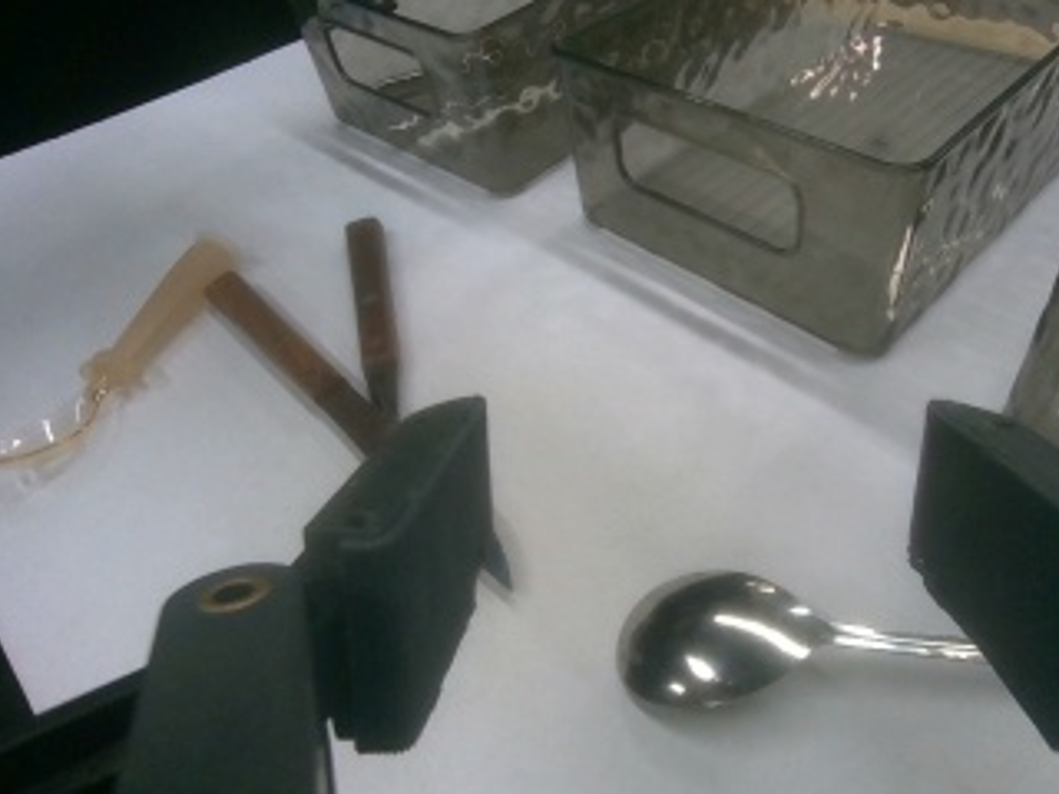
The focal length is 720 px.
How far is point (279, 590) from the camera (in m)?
0.064
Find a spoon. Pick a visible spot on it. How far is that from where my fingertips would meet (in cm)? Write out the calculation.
Where the fingertips would meet: at (694, 440), depth ~ 11.2 cm
Spoon: at (114, 368), depth ~ 27.6 cm
Ahead = object depth - fingertip depth = 27.6 - 11.2 = 16.4 cm
Right of the fingertips ~ -21.2 cm
Down from the fingertips ~ -1.8 cm
Distance = sqrt(ahead**2 + right**2 + down**2) = sqrt(16.4**2 + (-21.2)**2 + (-1.8)**2) = 26.9 cm
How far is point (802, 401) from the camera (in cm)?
24.4
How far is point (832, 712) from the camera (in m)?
0.177
